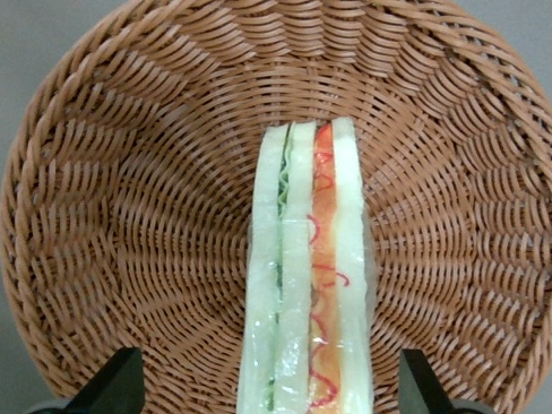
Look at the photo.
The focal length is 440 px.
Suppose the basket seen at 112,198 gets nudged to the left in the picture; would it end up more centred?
No.
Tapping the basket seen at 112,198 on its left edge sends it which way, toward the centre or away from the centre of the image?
Toward the centre.
